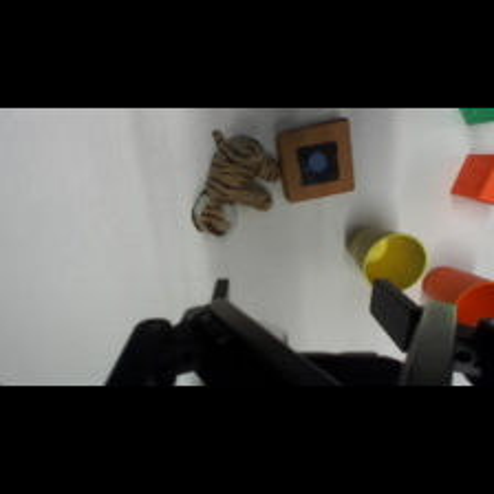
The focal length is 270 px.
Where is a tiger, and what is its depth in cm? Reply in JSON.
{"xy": [234, 184], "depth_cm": 32.8}
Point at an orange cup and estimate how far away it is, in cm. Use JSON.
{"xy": [457, 292], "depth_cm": 35.8}
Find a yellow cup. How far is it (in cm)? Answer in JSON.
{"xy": [391, 256], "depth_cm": 39.1}
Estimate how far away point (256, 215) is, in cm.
39.6
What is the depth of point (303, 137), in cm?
33.2
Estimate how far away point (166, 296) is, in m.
0.432
